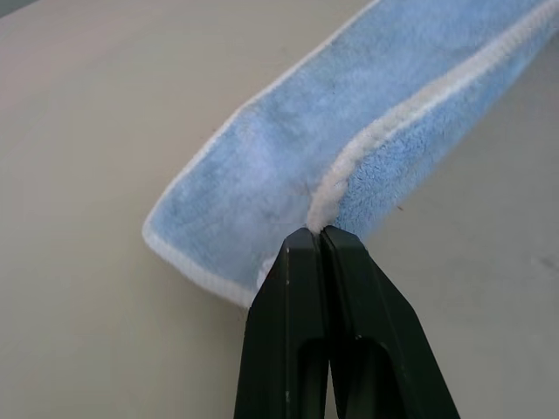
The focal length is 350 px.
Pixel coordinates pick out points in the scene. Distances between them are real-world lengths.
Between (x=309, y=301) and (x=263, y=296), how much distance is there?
0.01 m

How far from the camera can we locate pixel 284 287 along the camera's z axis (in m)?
0.07

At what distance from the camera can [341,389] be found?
0.07 meters

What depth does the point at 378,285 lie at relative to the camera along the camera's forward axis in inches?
2.67

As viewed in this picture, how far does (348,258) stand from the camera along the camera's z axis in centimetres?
7.3

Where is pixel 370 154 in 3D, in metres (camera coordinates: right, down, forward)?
(0.026, -0.016, 0.098)

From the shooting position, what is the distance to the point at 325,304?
0.07 m

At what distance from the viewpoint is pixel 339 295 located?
0.07m

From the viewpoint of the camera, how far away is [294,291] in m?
0.07

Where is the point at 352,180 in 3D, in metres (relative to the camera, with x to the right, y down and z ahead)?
(0.020, -0.009, 0.097)

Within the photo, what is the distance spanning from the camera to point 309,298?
6.5 centimetres

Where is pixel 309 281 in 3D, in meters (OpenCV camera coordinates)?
(0.006, 0.014, 0.068)

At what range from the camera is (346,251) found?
0.07 m
